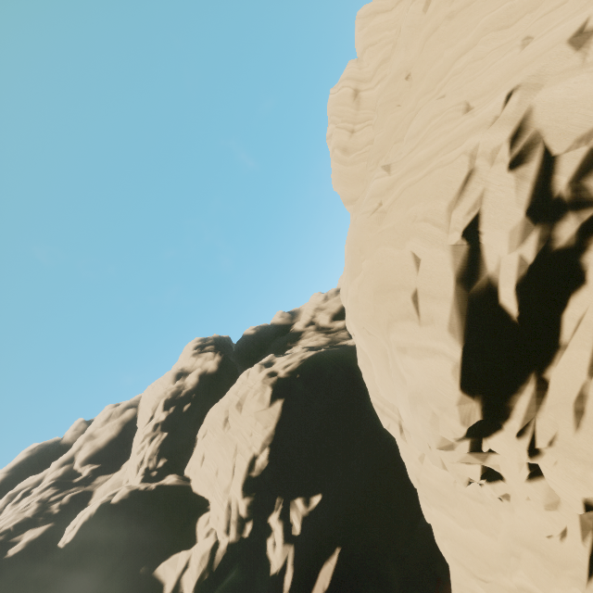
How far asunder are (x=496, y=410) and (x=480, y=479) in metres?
4.77

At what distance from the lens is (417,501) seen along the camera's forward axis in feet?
129

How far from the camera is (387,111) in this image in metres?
17.7

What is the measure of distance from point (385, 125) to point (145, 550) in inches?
2514

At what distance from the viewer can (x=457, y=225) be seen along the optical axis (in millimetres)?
9336

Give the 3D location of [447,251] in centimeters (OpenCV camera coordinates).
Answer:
(496, -148, 976)

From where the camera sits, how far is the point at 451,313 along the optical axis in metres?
9.46

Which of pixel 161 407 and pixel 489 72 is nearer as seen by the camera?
pixel 489 72

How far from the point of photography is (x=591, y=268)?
849cm

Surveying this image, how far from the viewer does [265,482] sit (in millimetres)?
42656

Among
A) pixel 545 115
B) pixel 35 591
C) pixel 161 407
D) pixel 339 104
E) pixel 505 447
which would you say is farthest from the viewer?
pixel 161 407

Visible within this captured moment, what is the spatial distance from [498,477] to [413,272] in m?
9.86

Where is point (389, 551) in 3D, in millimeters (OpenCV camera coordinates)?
(12023, 32958, 38281)

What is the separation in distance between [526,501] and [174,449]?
2455 inches

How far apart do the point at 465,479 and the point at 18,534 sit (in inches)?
3029

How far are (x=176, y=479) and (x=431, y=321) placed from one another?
58546 mm

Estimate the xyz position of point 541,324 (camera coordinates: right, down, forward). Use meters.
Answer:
(7.57, 0.87, 9.16)

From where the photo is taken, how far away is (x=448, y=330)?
31.1ft

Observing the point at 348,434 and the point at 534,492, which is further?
the point at 348,434

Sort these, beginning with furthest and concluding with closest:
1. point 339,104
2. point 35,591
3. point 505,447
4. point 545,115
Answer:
point 35,591
point 339,104
point 505,447
point 545,115

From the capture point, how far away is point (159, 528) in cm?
4834

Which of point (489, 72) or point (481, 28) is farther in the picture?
point (481, 28)

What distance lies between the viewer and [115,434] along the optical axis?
71312 millimetres
